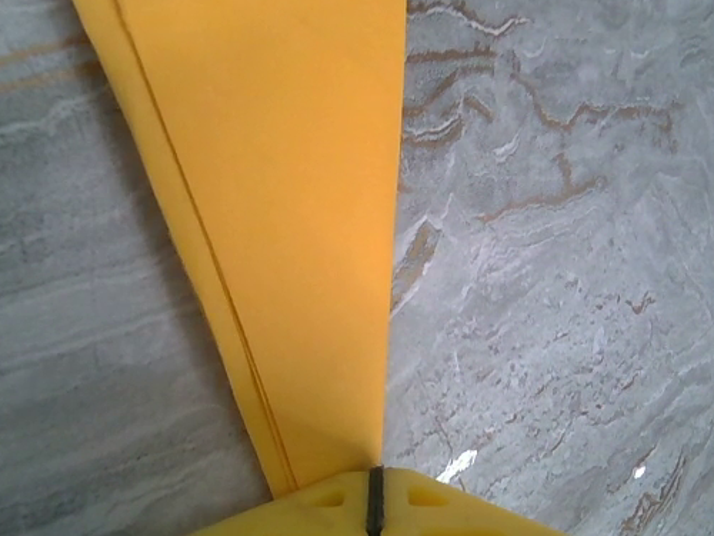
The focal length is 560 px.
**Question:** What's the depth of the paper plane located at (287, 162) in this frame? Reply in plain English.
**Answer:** It's 7.6 centimetres away.

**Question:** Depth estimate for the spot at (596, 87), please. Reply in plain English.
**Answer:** Close to 12.8 centimetres.

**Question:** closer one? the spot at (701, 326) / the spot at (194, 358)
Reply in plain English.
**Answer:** The closer one is the spot at (194, 358).

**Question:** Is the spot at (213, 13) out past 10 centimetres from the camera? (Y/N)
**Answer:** N

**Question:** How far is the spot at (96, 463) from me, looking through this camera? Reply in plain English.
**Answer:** Looks like 6.7 centimetres.

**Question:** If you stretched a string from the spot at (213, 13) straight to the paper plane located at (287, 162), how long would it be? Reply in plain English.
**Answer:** That's roughly 2.0 centimetres.

